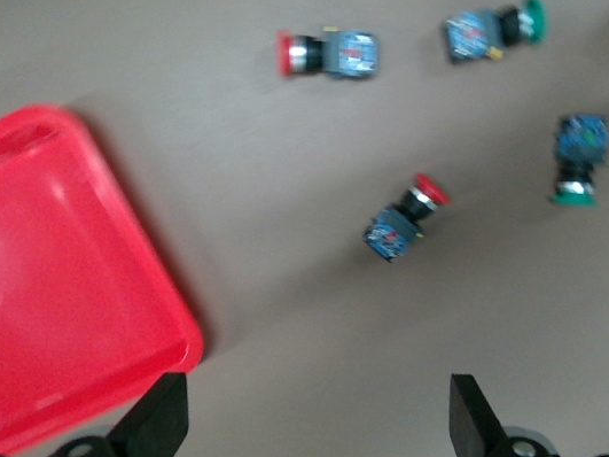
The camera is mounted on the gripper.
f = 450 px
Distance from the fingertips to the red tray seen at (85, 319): 35 cm.
